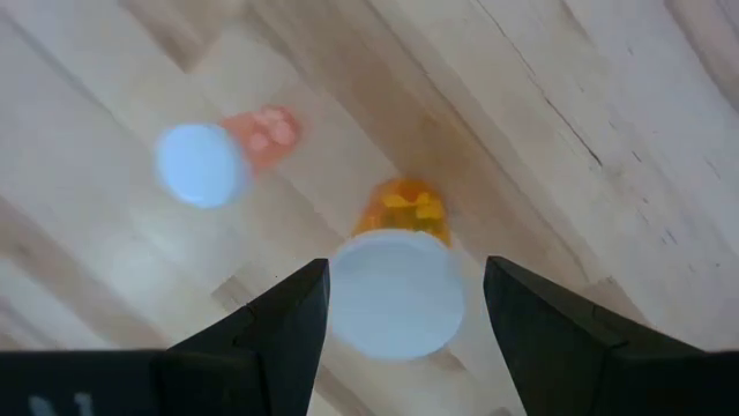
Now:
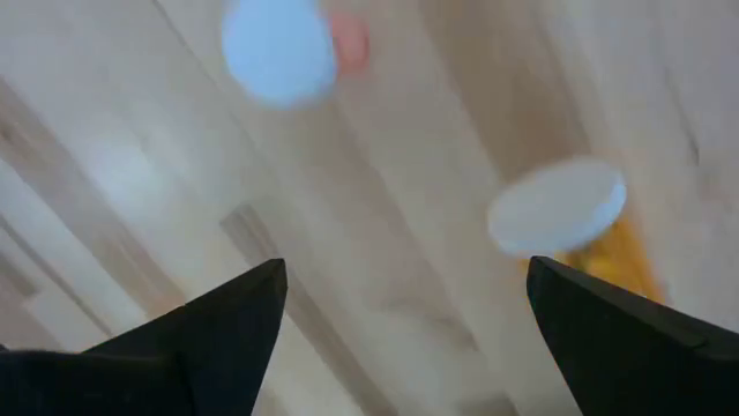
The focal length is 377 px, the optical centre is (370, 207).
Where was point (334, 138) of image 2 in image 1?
[288, 206]
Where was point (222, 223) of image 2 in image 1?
[213, 294]
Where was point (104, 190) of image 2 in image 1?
[109, 283]
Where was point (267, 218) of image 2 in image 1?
[249, 284]
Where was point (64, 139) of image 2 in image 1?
[69, 246]
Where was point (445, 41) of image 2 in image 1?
[358, 112]
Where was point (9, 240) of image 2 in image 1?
[38, 341]
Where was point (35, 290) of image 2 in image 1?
hidden
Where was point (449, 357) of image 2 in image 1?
[439, 382]
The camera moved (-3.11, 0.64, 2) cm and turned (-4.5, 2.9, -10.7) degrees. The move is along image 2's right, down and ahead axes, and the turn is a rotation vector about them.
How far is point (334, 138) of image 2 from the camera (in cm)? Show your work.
In image 1: (288, 206)
Lens distortion: small
Without the rotation = (288, 206) rotated by (4.5, -2.9, 10.7) degrees = (272, 159)
Parallax in x = 272 - 334 = -62 px
Pixels from centre = 272 - 370 = -98 px
Depth = (focal length · move right - pixels from centre · move ahead) / parallax = (377 · (-3.11) - (-98) · 2) / (-62) = (-1172.47 - (-196)) / (-62) = -976.47 / (-62) = 15.7 cm
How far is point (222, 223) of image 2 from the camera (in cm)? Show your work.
In image 1: (213, 294)
Lens distortion: small
Without the rotation = (213, 294) rotated by (4.5, -2.9, 10.7) degrees = (181, 233)
Parallax in x = 181 - 222 = -41 px
Pixels from centre = 181 - 370 = -189 px
Depth = (focal length · move right - pixels from centre · move ahead) / parallax = (377 · (-3.11) - (-189) · 2) / (-41) = (-1172.47 - (-378)) / (-41) = -794.47 / (-41) = 19.4 cm
